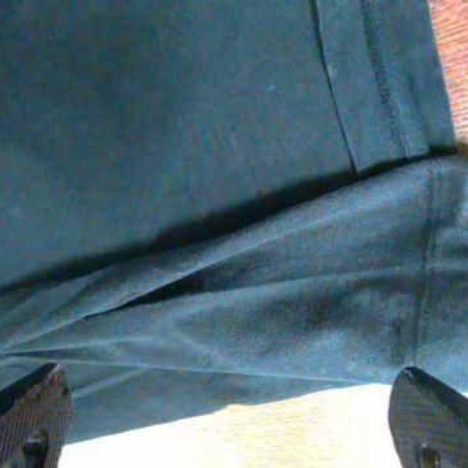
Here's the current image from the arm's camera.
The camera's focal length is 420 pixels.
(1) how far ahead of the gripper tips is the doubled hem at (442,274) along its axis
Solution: 107 millimeters
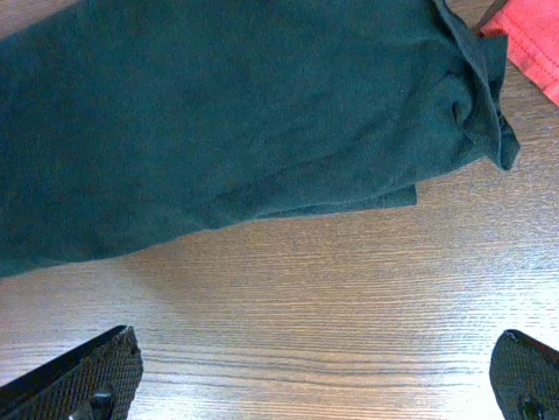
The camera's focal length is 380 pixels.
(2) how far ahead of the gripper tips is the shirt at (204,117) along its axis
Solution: 200 millimeters
